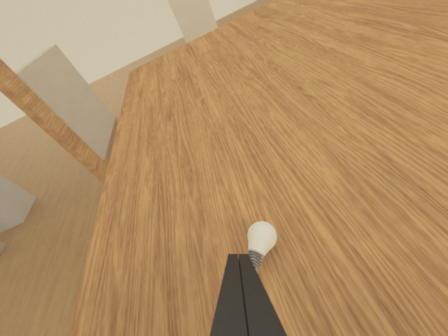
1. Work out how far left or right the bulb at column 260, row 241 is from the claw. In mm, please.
right 18 mm
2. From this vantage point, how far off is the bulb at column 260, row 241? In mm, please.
165 mm
